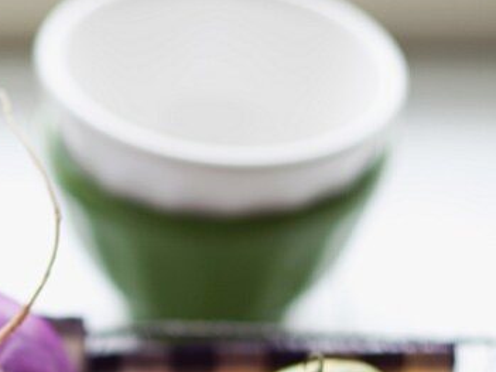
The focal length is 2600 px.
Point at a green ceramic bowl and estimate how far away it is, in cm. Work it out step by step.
Position in the image: (207, 249)
Endpoints: (82, 236), (335, 258)
Span in pixels = √((335 − 82)² + (258 − 236)²) = 254 px
Real span ≈ 8.0 cm
Distance = focal length × real span ÷ span in pixels = 2600 × 8.0 ÷ 254 = 81.9 cm
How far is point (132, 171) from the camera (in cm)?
80.0
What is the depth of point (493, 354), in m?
0.820
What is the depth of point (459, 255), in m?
0.939
